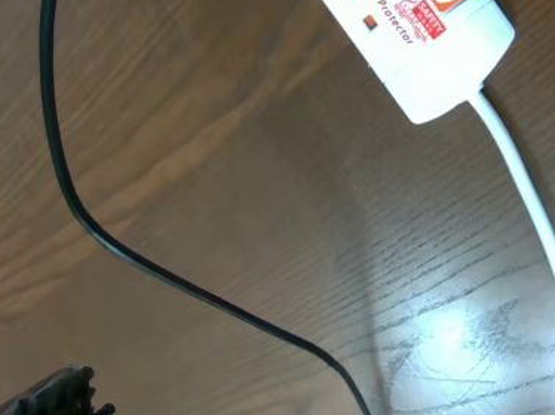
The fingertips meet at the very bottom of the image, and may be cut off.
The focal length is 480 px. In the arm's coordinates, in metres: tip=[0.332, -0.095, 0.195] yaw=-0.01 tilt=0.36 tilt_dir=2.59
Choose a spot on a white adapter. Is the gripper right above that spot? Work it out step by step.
White adapter: pixel (411, 5)
Spot straight below the gripper: (421, 196)
Offset right in the image ≈ -0.007 m
Offset up in the image ≈ 0.102 m
Image right, in the arm's axes = (cos(yaw), sin(yaw)) = (cos(-0.01), sin(-0.01)) = (1.000, -0.010)
Image up, in the arm's axes = (-sin(yaw), cos(yaw)) = (0.010, 1.000)
Move = offset right × image right + offset up × image up = -0.007 × (1.000, -0.010) + 0.102 × (0.010, 1.000) = (-0.006, 0.102) m
Target = tip + move = (0.332, -0.095) + (-0.006, 0.102) = (0.326, 0.007) m
Distance to move = √((-0.006)² + 0.102²) = 0.102 m
Lined up (within 0.02 m)? 0.102 ≥ 0.02, so no
